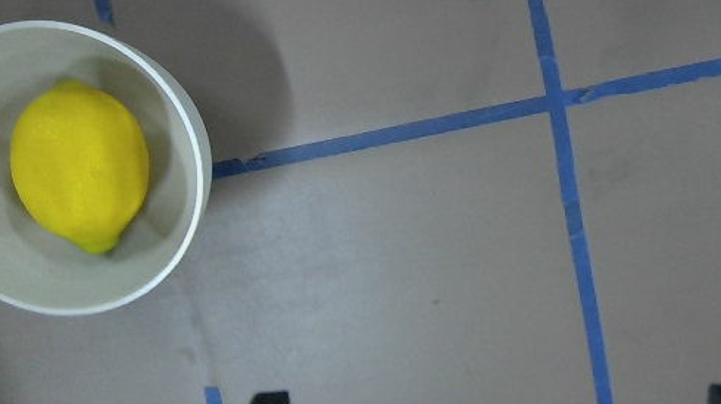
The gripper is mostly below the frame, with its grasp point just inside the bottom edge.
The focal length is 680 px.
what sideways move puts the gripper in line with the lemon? Roughly 19.9 centimetres to the left.
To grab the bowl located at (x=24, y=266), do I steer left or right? Left for the bowl.
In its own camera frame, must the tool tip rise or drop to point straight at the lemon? Move the hand up.
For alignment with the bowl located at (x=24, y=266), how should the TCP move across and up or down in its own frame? It's 24.2 centimetres to the left and 2.6 centimetres down.
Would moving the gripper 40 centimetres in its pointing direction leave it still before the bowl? No.
